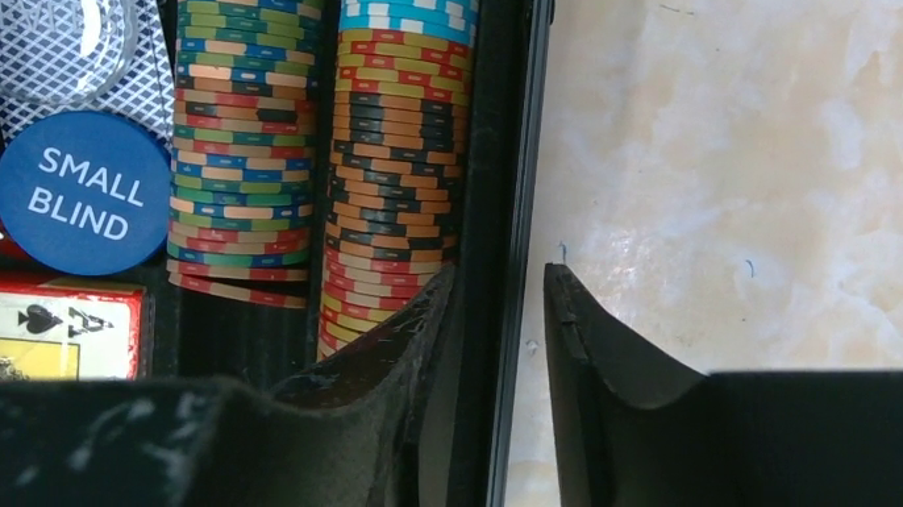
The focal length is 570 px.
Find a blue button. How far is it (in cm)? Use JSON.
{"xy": [80, 178], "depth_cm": 16.4}
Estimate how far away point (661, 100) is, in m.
0.199
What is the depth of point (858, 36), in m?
0.198
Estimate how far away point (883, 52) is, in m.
0.199
